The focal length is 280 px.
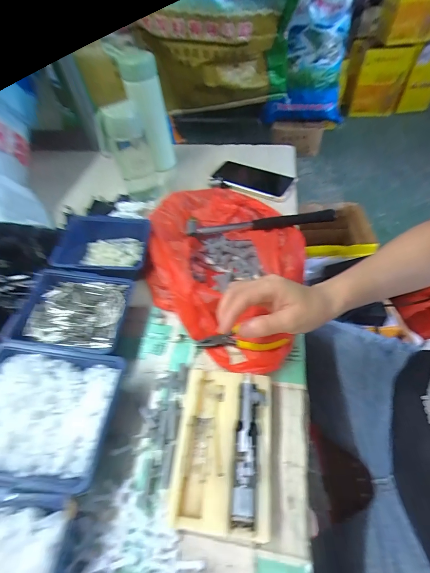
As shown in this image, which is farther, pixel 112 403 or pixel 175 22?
pixel 175 22

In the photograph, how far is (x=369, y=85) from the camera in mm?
2107

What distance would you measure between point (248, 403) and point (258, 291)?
0.12 meters

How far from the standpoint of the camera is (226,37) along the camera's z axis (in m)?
0.55

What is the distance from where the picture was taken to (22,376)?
287mm

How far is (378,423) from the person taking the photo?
14.62 inches

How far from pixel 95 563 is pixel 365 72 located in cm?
294.2

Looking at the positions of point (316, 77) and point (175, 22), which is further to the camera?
point (316, 77)

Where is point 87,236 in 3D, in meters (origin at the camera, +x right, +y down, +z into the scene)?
(-0.207, -0.081, 0.454)

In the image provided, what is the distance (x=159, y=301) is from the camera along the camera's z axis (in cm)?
39.0

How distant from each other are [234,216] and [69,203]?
0.48m

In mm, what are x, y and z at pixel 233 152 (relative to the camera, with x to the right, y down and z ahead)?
(43, -306, 637)

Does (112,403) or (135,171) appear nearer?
(112,403)

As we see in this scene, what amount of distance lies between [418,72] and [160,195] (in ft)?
8.33

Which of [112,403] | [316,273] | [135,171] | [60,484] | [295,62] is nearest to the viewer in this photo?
[60,484]

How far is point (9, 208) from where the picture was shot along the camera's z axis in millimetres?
420

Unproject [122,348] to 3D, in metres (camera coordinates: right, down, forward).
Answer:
(-0.117, 0.079, 0.353)

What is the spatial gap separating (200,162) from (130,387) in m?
0.53

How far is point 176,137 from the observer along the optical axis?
177.0 cm

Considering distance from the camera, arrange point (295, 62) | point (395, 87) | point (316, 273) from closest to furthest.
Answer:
1. point (316, 273)
2. point (295, 62)
3. point (395, 87)

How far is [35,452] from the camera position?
0.840 ft

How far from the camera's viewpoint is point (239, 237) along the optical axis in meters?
0.45

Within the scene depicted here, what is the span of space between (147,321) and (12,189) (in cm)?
32.7
